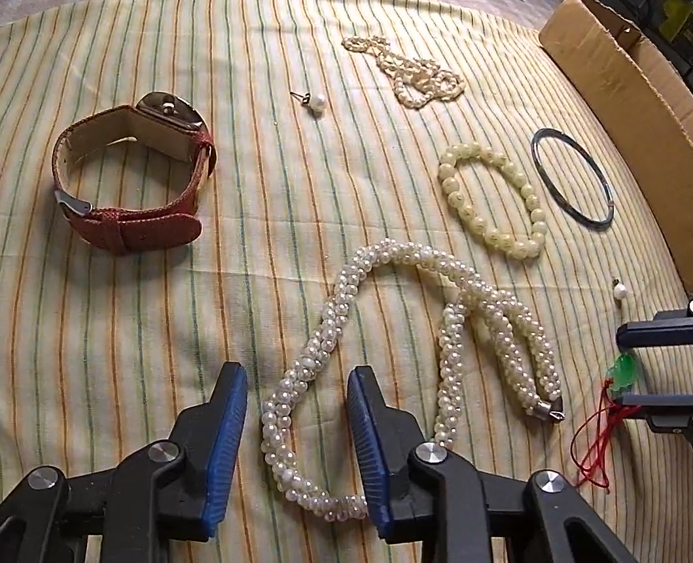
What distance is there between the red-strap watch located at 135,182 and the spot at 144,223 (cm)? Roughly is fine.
3 cm.

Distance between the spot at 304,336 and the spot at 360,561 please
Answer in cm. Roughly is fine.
8 cm.

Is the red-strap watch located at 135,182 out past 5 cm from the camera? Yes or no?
Yes.

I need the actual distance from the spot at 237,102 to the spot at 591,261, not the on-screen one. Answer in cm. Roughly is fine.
20 cm.

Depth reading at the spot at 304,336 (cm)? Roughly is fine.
13 cm.

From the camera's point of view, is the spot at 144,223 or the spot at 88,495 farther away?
The spot at 144,223.

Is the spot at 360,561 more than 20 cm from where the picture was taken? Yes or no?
No.

